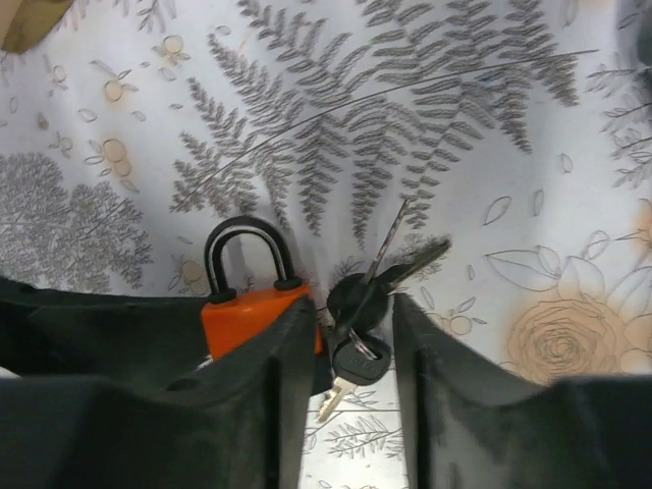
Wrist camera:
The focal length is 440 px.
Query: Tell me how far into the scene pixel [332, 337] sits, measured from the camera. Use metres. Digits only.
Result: 0.177
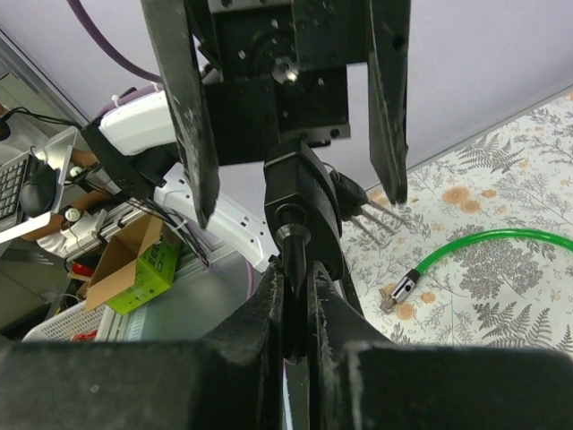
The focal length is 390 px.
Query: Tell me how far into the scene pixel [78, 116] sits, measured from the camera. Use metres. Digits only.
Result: 0.723
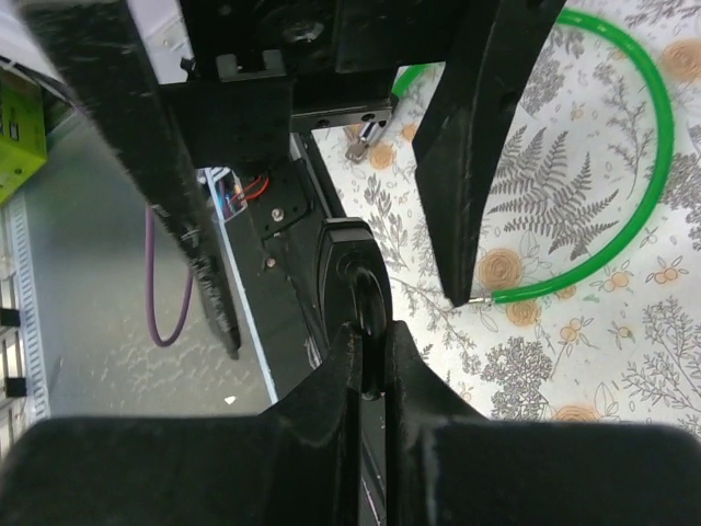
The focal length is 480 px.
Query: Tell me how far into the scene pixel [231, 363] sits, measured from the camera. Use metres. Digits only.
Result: 0.529
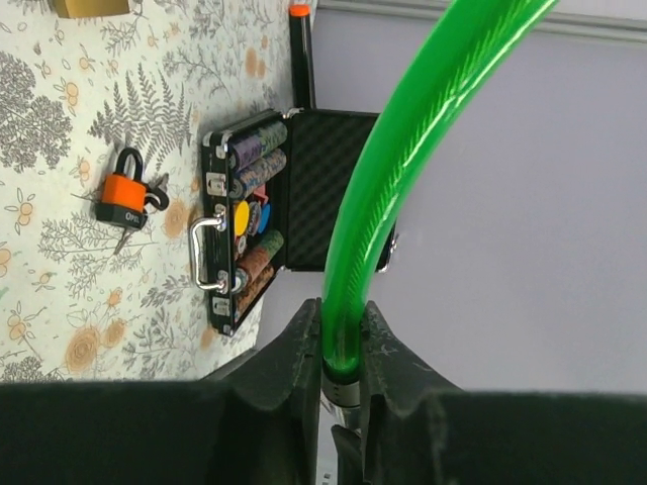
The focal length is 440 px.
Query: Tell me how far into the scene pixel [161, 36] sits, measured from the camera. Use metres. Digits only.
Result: 0.425
